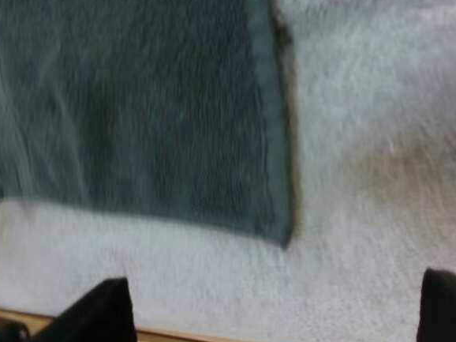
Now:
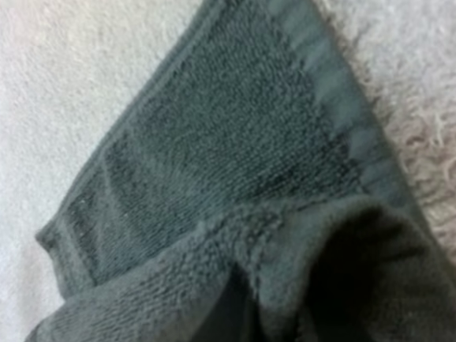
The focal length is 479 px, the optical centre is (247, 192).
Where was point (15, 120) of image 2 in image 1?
out of view
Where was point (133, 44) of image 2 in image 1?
out of view
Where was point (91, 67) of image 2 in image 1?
out of view
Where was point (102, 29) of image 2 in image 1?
out of view
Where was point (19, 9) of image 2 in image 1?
out of view
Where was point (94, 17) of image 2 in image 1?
out of view
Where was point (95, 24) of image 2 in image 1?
out of view
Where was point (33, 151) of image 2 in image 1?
out of view
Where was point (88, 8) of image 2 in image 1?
out of view
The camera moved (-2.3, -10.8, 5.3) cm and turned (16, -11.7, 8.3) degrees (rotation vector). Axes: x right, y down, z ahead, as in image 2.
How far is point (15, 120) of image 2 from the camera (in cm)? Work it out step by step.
In image 1: out of view, so can't triangulate
Estimated depth ≈ 33.2 cm
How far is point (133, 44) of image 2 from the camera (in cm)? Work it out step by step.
In image 1: out of view, so can't triangulate
Estimated depth ≈ 20.1 cm
